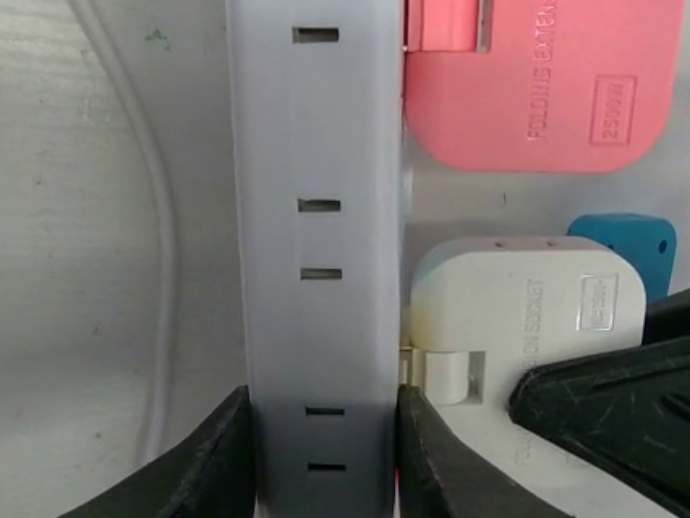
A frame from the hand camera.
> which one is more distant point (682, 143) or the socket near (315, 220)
Point (682, 143).
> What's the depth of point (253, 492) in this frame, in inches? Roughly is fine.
5 inches.
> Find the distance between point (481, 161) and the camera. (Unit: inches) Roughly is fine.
5 inches.
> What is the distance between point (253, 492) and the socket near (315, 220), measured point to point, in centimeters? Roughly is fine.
6 centimeters.
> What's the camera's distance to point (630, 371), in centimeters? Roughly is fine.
15 centimeters.
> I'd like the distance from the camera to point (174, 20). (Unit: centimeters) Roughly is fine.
16 centimeters.
